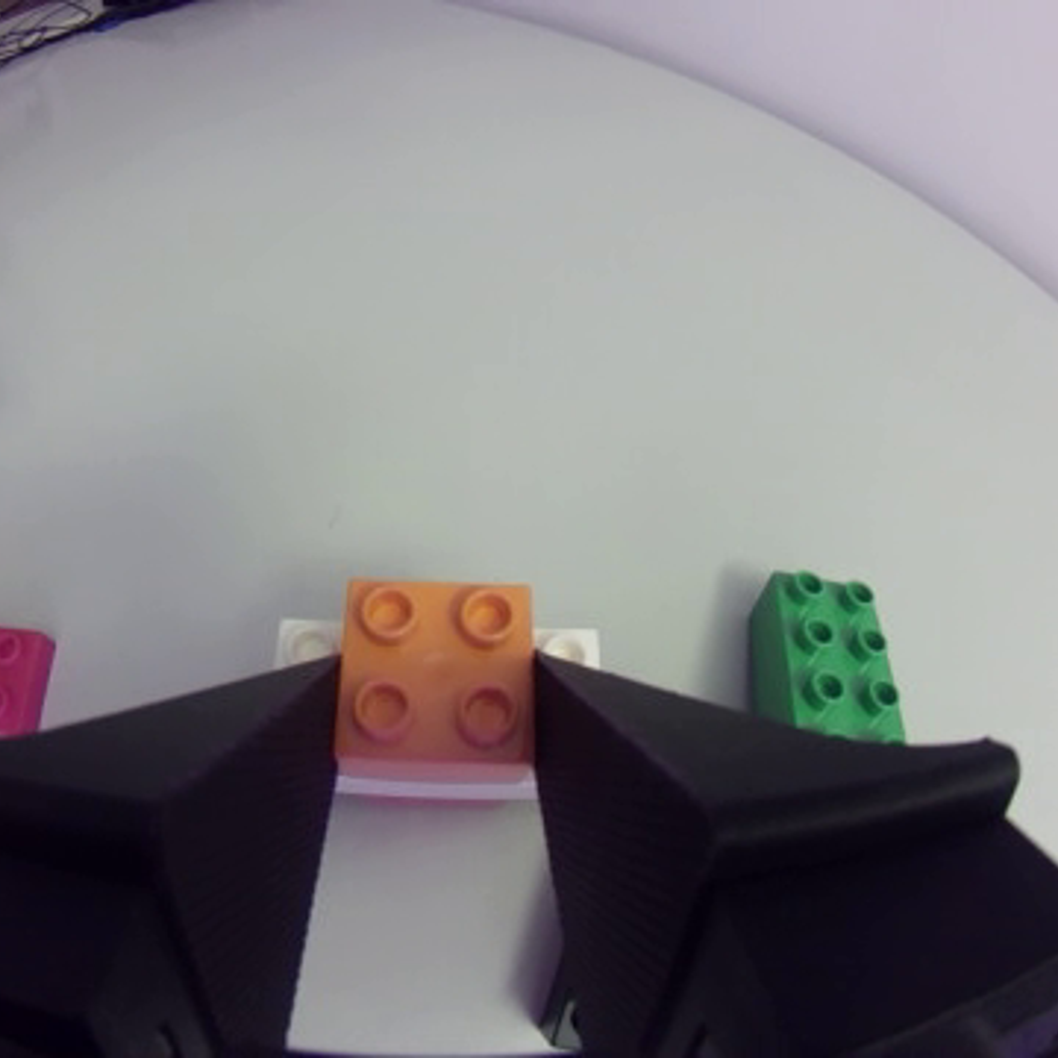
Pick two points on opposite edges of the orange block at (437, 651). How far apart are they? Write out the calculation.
Actual size ≈ 3.2 cm
Edges: (433, 777), (440, 583)
Size in pixels = √((440 - 433)² + (777 - 583)²) = 194 px
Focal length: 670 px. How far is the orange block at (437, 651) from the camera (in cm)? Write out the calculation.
Depth = focal length · actual size / size in pixels = 670 · 3.2 / 194 = 11.1 cm
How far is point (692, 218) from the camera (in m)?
0.285
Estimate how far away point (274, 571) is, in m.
0.181
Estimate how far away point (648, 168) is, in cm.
31.4
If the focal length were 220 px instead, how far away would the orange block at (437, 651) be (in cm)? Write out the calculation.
Depth = focal length · actual size / size in pixels = 220 · 3.2 / 194 = 3.6 cm
